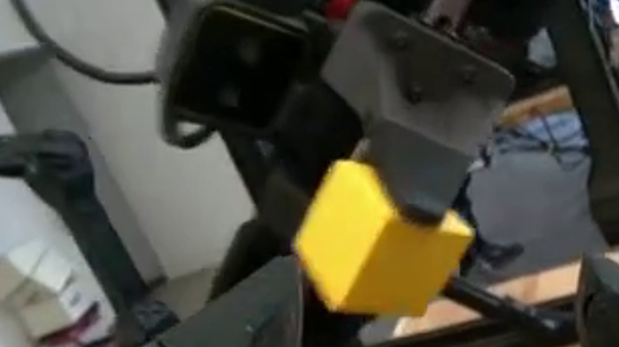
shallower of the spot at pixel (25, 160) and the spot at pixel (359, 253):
The spot at pixel (359, 253)
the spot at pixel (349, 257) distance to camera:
0.172 m
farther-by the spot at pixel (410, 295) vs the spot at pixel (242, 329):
0.095 m
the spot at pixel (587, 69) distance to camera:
0.531 m
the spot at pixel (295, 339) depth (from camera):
0.097 m
